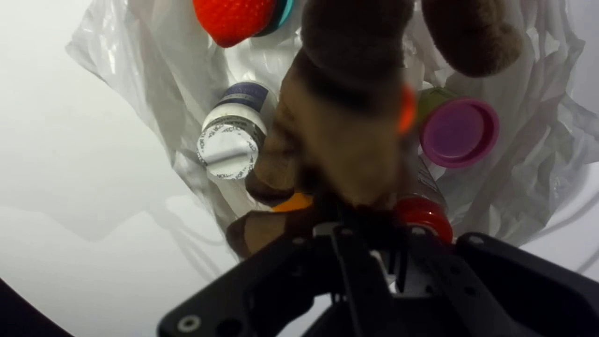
Query: Let me know whether the point at (227, 51) is farther from the camera than 50 centimetres.
Result: no
Query: distance from the purple-lidded tub located at (458, 132) to the point at (127, 219)? Round it. Write numbers in words.
Result: thirty-two centimetres
Query: Tell me which of the point at (127, 219) and the purple-lidded tub located at (458, 132) sits nearer to the lens.
Result: the purple-lidded tub located at (458, 132)
Query: Range to the point at (550, 179)? Round it. Write numbers in words.
Result: twenty-two centimetres
Query: Quick one: depth of the point at (21, 224)? Round it. Write numbers in words.
Result: thirty-seven centimetres
Query: Which of the point at (188, 272) and the point at (245, 36) is at the front, depth-wise?
Result: the point at (245, 36)
Query: Tell me the distance from the camera to the point at (212, 45). Round it. Write numbers in words.
Result: twenty-five centimetres
Query: distance the point at (212, 45) and the point at (245, 36)
Round it. Write numbers in words.
Result: eight centimetres
